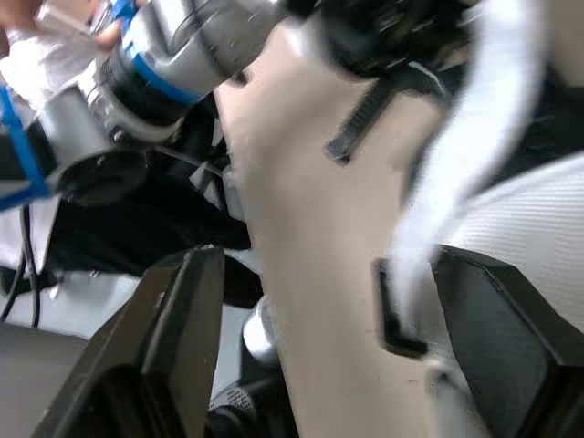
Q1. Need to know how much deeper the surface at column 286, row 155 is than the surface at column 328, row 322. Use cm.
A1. The depth gap between the surface at column 328, row 322 and the farther surface at column 286, row 155 is 6.0 cm.

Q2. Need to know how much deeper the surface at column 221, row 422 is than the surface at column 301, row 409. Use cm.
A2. The depth gap between the surface at column 301, row 409 and the farther surface at column 221, row 422 is 13.9 cm.

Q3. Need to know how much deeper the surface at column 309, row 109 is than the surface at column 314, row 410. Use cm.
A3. The depth gap between the surface at column 314, row 410 and the farther surface at column 309, row 109 is 6.4 cm.

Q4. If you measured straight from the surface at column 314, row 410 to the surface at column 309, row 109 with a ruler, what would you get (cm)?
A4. The surface at column 309, row 109 lies at a distance from the surface at column 314, row 410 of about 17.2 cm.

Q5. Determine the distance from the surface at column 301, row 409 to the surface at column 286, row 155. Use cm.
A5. The straight-line distance between the surface at column 301, row 409 and the surface at column 286, row 155 is 14.8 cm.

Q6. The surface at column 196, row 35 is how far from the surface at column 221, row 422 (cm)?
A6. From the surface at column 221, row 422 to the surface at column 196, row 35 it is 29.9 cm.

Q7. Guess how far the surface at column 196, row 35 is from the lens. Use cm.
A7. The distance between the lens and the surface at column 196, row 35 is 18.3 cm.

